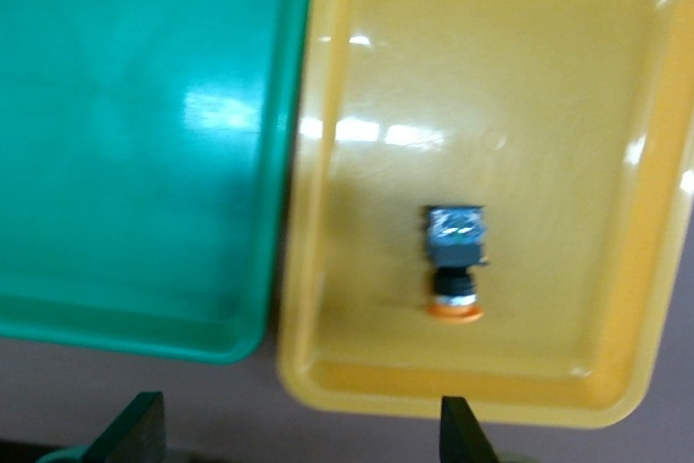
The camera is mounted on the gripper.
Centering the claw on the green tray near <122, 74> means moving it 12.9 centimetres left and 14.8 centimetres up.
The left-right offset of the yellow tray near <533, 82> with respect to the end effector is 14.7 centimetres right.
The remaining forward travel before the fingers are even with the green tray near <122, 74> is 16.2 centimetres.
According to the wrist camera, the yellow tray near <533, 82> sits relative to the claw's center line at 14.6 centimetres up.
